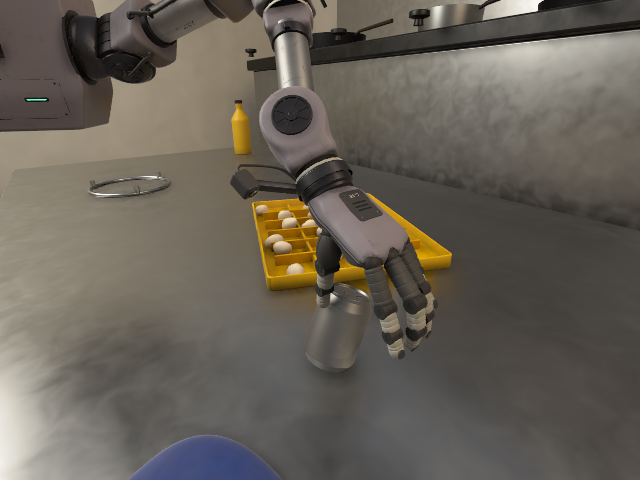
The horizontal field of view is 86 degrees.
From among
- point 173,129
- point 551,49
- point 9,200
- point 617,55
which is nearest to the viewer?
point 617,55

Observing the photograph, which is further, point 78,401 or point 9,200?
point 9,200

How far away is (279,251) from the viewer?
745mm

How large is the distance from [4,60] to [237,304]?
610 millimetres

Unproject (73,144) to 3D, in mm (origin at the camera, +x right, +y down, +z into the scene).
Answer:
(-1795, -695, 2480)

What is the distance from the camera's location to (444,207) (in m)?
1.08

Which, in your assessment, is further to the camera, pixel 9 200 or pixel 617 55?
pixel 9 200

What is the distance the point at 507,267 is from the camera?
709 millimetres

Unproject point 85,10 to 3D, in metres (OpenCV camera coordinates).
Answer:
(-0.477, -0.467, 0.693)

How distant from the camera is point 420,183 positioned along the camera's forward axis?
4.454 ft

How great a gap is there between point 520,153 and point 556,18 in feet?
1.33

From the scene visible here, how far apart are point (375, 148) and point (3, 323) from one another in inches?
62.87

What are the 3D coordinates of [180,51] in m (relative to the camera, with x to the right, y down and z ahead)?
(-1.102, -1.489, 2.691)

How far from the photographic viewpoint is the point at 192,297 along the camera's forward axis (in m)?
0.62

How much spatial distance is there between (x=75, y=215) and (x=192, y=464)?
100.5 centimetres

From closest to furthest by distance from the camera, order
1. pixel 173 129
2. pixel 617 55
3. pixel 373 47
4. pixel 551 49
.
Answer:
pixel 617 55, pixel 551 49, pixel 373 47, pixel 173 129

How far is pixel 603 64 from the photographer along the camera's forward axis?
98.4cm

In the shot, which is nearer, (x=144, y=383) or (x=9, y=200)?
(x=144, y=383)

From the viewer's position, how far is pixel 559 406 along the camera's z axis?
15.64 inches

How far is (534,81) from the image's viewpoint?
1.13 metres

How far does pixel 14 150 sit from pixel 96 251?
2.24 metres

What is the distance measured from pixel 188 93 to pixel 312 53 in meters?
1.38

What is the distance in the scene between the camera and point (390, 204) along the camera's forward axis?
3.643 ft
